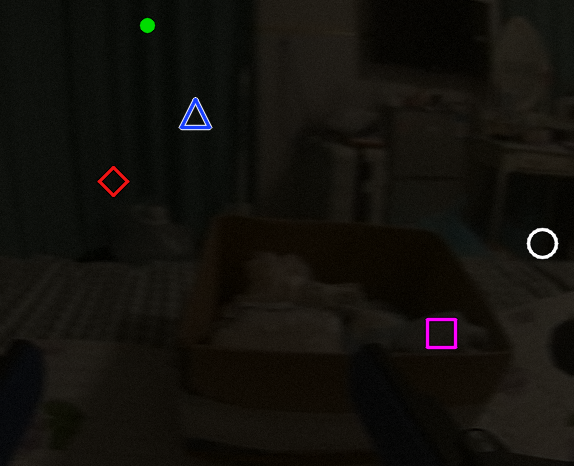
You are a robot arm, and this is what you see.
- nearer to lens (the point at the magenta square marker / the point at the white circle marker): point at the magenta square marker
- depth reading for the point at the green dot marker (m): 1.92
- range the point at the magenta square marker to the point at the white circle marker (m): 2.64
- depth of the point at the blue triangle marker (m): 2.12
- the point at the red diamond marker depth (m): 2.11
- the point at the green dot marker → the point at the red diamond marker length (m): 0.80
